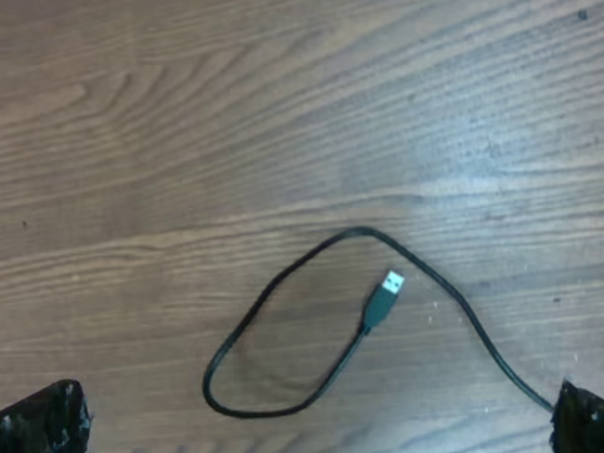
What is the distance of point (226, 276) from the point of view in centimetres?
35.8

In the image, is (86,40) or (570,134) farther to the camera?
(86,40)

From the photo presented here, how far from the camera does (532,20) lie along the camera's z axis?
1.031 feet

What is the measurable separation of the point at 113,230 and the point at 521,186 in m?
0.298

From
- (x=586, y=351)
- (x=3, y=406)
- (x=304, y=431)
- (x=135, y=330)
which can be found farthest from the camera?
(x=3, y=406)

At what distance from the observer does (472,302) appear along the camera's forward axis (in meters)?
0.323

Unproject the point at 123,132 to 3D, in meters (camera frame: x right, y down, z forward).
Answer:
(-0.134, -0.070, 0.373)

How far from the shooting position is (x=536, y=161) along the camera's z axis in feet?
1.030

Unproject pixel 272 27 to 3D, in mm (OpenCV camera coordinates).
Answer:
(-21, -142, 350)

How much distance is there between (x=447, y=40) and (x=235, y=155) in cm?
16.8

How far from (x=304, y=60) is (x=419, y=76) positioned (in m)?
0.081

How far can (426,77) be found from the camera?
1.077 feet

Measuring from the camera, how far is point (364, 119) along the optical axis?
0.337 metres

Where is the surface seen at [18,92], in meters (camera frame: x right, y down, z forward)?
(-0.222, -0.105, 0.392)

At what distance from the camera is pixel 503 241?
1.045ft

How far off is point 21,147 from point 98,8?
0.124 metres

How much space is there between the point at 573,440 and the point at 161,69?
358 mm

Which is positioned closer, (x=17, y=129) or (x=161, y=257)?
(x=161, y=257)

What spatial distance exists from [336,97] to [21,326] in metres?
0.305

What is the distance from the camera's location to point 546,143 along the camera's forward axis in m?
0.313

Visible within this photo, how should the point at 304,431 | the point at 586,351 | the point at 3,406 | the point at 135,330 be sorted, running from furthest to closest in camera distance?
1. the point at 3,406
2. the point at 135,330
3. the point at 304,431
4. the point at 586,351

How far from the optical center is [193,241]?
0.363m

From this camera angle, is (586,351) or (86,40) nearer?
(586,351)
